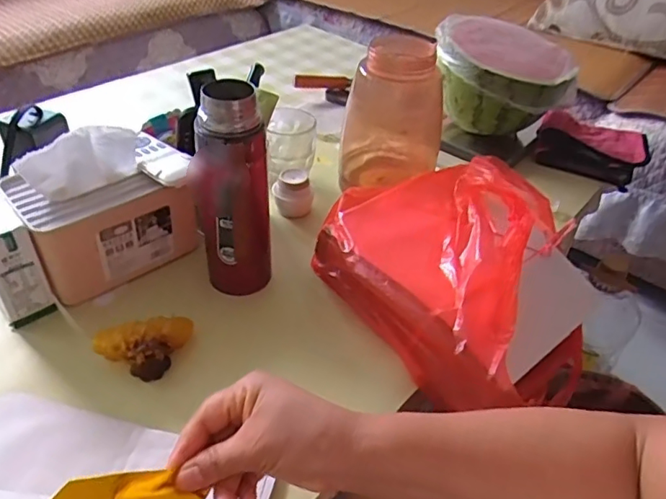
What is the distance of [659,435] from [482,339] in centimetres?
15.0

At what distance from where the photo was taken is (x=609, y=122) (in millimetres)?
1201

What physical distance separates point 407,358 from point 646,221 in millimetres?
901

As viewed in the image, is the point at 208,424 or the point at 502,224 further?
the point at 502,224

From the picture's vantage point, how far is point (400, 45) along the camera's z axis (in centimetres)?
61.8

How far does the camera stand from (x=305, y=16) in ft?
4.991

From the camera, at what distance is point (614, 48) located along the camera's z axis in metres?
1.416

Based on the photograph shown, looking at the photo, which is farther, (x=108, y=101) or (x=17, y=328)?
(x=108, y=101)

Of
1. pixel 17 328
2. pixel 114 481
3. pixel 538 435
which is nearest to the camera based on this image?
pixel 114 481

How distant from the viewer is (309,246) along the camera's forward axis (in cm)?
63.0

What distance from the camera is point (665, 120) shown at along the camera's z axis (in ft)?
3.638

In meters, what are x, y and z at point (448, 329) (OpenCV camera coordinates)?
(0.099, 0.068, 0.459)

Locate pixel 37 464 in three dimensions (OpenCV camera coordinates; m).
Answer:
(-0.226, 0.165, 0.408)

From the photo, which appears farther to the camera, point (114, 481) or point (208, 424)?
point (208, 424)

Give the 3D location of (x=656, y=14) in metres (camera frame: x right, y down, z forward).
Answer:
(0.873, -0.632, 1.437)

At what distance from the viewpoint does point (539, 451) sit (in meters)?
0.344

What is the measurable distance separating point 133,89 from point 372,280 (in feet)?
2.460

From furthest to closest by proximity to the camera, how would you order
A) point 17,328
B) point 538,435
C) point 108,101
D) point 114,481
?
1. point 108,101
2. point 17,328
3. point 538,435
4. point 114,481

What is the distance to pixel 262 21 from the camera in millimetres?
1588

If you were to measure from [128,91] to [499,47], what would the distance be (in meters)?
0.682

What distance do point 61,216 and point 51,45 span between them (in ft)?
3.151

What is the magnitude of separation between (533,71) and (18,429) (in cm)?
70.5

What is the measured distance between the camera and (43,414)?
0.440 m
